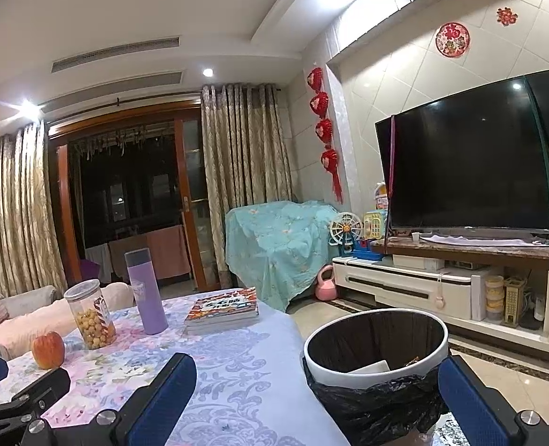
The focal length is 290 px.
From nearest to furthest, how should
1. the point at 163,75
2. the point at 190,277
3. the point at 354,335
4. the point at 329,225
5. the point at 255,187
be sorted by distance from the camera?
the point at 354,335
the point at 329,225
the point at 163,75
the point at 255,187
the point at 190,277

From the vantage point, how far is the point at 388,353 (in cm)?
42.5

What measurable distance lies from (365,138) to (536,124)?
1.415 m

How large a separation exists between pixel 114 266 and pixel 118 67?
103.26 inches

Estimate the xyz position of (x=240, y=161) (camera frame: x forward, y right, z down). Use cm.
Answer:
(297.3, -36.5, -64.6)

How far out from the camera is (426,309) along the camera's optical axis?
127.5 cm

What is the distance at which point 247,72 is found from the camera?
275.1 cm

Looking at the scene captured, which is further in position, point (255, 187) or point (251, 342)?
point (255, 187)

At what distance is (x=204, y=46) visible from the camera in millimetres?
2272

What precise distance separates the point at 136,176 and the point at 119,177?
0.234m

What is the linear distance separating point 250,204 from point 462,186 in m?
2.142

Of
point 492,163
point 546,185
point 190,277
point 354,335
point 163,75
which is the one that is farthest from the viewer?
point 190,277

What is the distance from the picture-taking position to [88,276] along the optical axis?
2.965 meters

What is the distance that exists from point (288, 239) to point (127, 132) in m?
2.522

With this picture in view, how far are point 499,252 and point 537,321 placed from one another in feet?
1.192

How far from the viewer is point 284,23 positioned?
210.6cm

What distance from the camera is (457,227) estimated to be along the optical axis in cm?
128.0

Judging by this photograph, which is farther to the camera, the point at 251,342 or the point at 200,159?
the point at 200,159

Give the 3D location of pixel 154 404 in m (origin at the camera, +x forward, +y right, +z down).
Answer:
(0.071, -0.039, 0.053)

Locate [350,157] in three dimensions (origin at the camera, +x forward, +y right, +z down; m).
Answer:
(2.267, 0.602, -0.546)

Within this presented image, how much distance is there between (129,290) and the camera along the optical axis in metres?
2.282

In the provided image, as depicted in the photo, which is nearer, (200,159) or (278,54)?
(278,54)

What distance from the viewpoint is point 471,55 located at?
3.747 feet
